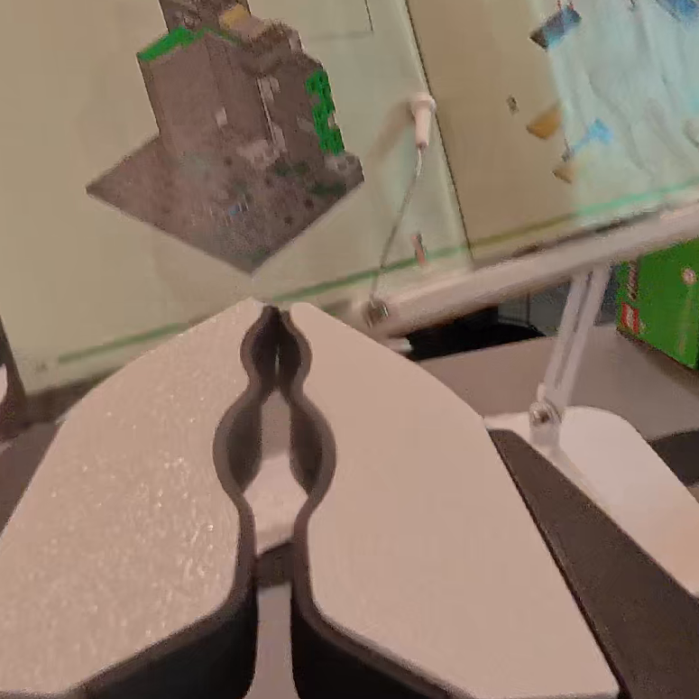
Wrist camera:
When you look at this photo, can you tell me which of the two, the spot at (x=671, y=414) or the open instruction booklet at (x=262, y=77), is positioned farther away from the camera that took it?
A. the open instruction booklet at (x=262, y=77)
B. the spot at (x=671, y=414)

B

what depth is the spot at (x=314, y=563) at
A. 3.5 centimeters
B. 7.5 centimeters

B

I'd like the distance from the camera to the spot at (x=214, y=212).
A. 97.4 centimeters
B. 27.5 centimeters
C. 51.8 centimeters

B

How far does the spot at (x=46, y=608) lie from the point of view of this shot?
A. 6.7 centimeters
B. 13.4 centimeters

A

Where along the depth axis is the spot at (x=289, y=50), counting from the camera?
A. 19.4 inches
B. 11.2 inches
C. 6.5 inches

B

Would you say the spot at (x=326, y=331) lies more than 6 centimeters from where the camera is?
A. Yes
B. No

A

